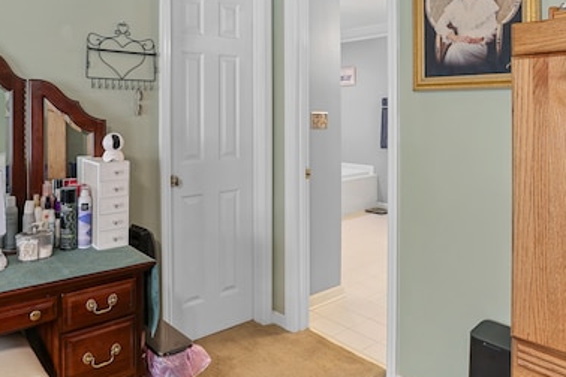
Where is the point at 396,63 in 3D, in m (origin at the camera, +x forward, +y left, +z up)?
(2.44, -0.54, 0.61)

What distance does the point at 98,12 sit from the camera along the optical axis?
2.34 meters

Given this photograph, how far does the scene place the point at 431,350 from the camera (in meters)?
2.47

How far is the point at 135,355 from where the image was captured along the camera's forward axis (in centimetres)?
194

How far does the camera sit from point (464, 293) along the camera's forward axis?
91.5 inches

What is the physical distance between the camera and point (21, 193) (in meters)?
2.11

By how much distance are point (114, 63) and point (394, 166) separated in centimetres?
149

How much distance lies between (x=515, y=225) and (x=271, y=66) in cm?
212

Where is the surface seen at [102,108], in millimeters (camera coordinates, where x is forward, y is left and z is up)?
(2401, 898, 399)

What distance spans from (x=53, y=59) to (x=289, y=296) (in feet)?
6.40

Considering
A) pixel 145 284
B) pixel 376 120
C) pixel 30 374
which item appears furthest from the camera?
pixel 376 120

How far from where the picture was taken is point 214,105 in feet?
9.58

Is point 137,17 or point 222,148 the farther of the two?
point 222,148

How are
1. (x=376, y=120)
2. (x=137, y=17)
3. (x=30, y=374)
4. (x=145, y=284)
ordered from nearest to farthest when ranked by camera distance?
(x=30, y=374), (x=145, y=284), (x=137, y=17), (x=376, y=120)

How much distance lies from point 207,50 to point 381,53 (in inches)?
189

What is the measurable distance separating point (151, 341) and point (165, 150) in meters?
1.01

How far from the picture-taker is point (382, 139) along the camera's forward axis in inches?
293

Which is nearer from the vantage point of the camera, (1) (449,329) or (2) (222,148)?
(1) (449,329)

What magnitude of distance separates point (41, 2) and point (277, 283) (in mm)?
2120

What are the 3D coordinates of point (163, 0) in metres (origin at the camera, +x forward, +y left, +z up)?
(2.55, 0.63, 1.00)

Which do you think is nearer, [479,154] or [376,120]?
[479,154]

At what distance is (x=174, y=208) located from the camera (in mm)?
2817

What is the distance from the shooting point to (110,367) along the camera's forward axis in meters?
1.88
